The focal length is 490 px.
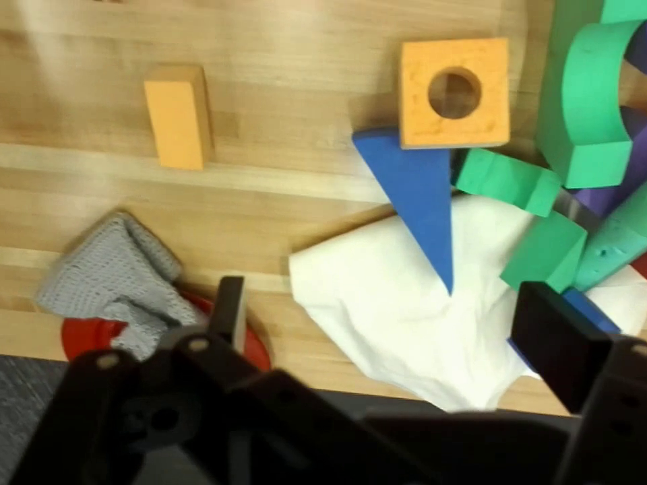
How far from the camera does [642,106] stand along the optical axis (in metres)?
0.410

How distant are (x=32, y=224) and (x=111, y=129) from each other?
153mm

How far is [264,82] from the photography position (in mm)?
401

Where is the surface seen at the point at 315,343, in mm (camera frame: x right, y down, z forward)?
(-10, 124, 606)

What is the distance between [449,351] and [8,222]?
46.9 centimetres

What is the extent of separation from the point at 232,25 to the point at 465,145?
197 millimetres

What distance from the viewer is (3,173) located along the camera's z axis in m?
0.454

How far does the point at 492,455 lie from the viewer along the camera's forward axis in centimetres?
8.7

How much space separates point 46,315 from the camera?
1.873 feet

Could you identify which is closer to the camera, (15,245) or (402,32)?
(402,32)

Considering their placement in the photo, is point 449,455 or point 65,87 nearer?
point 449,455

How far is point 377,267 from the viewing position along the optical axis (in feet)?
1.576

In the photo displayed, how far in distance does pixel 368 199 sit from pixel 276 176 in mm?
89

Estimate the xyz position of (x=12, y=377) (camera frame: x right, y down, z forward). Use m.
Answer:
(-1.484, 0.646, 2.267)

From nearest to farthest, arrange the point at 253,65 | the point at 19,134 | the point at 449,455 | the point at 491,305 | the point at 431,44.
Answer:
the point at 449,455
the point at 431,44
the point at 253,65
the point at 19,134
the point at 491,305

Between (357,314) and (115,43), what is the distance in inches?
12.97

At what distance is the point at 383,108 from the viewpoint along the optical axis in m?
0.414

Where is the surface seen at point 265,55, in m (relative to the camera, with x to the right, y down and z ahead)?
(-0.046, -0.148, 0.388)

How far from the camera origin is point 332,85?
40.2cm

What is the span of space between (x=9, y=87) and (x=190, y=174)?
0.166 meters

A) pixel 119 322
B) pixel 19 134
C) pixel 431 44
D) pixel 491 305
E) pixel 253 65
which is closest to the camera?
pixel 431 44

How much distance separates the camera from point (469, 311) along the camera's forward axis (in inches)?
19.28

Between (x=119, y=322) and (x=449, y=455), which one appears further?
(x=119, y=322)
